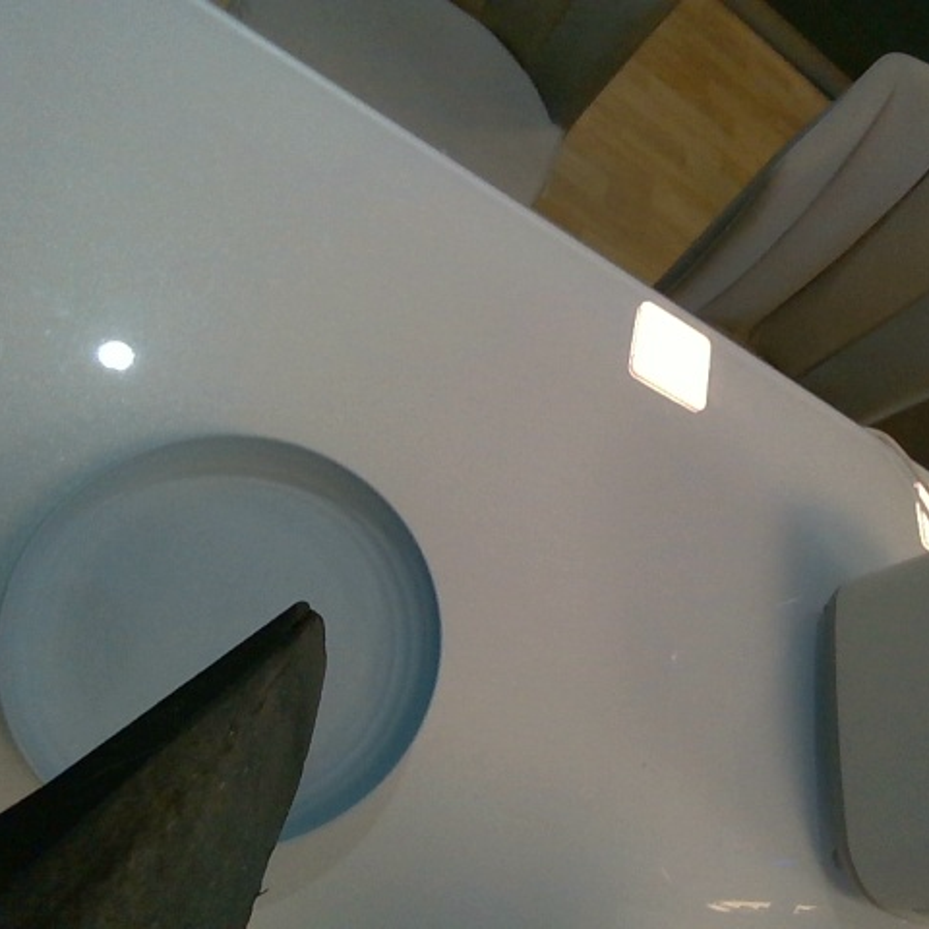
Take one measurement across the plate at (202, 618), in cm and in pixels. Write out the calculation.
Real size ~ 20.3 cm
Edge pixels: (12, 573), (435, 678)
Apparent size = sqrt((435 - 12)**2 + (678 - 573)**2) = 436 px
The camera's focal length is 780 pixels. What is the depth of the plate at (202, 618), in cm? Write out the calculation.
Distance = focal length * real size / apparent size = 780 * 20.3 / 436 = 36.3 cm
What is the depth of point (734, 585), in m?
0.60
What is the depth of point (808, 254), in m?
1.11
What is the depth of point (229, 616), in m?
0.37
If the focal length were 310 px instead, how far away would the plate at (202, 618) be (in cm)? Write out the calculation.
Distance = focal length * real size / apparent size = 310 * 20.3 / 436 = 14.4 cm
